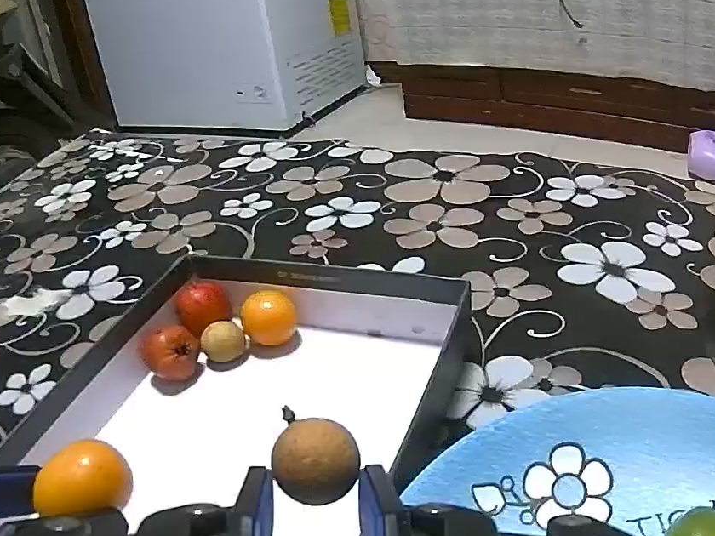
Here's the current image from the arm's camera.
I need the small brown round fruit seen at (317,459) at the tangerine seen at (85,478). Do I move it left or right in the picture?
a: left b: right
a
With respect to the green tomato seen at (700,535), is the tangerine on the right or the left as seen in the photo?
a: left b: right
a
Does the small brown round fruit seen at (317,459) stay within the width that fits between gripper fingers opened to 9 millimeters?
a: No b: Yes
a
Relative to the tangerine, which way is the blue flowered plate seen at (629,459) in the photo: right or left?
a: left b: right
b
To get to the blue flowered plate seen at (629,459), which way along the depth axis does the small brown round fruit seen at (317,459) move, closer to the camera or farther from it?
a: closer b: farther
b
